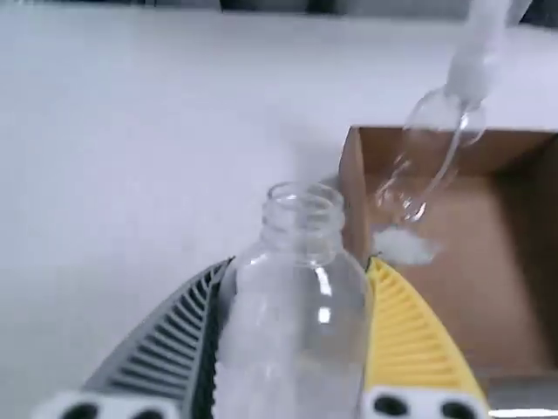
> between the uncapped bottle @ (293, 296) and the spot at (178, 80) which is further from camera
The spot at (178, 80)
